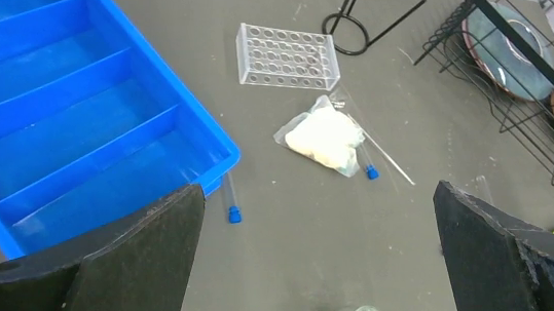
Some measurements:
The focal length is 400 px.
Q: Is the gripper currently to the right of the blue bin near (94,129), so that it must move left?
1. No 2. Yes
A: 2.
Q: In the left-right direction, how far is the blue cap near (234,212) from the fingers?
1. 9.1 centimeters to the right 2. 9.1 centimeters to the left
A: 2.
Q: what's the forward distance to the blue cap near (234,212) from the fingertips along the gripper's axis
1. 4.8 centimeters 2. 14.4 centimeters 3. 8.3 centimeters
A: 2.
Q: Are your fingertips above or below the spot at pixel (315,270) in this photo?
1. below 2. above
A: 2.
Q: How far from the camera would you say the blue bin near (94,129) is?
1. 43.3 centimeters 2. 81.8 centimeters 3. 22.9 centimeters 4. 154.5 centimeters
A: 1.
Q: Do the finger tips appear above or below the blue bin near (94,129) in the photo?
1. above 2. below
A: 2.
